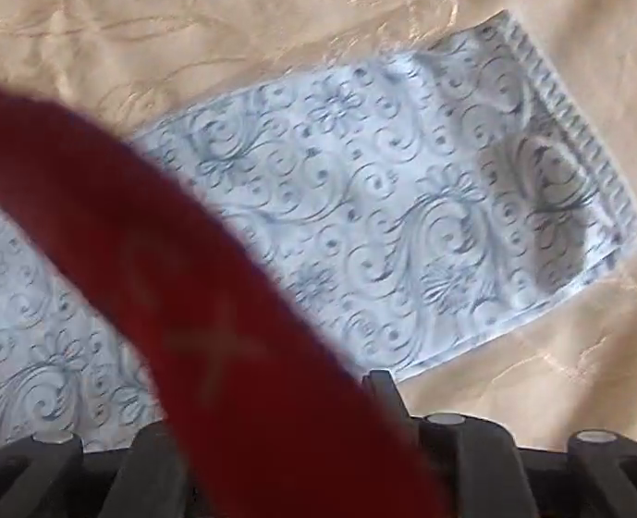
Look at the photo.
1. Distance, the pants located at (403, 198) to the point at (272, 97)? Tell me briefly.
They're about 6.2 centimeters apart.
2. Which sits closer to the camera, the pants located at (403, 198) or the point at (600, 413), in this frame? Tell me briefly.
The point at (600, 413), by the look of it.
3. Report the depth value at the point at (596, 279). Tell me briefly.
Approximately 21.6 centimeters.
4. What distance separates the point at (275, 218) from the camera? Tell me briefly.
23.7 centimeters or so.
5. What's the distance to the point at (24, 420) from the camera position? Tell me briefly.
Roughly 21.2 centimeters from the viewpoint.
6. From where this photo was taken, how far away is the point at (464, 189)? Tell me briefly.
It's 23.1 centimeters away.
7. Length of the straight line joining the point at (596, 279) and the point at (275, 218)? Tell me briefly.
11.0 centimeters or so.
